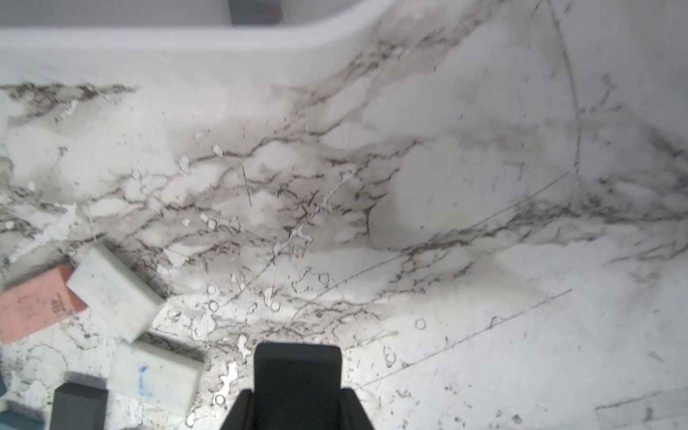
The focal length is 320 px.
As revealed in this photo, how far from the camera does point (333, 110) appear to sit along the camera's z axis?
0.167 meters

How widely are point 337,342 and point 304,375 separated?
0.083 metres

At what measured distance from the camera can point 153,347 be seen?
0.151m

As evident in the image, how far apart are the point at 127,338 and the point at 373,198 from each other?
0.473 ft

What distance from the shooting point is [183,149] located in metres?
0.160

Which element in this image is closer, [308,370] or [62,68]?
[308,370]

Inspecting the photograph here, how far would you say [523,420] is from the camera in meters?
0.174

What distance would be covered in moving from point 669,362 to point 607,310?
38 mm

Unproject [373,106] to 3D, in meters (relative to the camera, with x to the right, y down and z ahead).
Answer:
(0.014, -0.052, 0.169)

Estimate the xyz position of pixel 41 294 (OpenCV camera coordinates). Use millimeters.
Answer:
(-157, 38, 143)

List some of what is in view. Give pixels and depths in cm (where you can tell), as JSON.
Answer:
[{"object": "storage box", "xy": [103, 35]}, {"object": "black eraser", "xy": [297, 372], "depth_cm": 8.6}]

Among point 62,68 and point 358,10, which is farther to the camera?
point 62,68

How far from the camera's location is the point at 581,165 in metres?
0.178

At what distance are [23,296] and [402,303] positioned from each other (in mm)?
198

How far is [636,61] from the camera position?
0.181 metres

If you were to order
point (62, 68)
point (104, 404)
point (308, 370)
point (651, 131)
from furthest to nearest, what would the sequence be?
point (651, 131)
point (104, 404)
point (62, 68)
point (308, 370)

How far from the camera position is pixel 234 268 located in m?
0.162

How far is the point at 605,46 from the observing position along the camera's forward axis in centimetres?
18.0
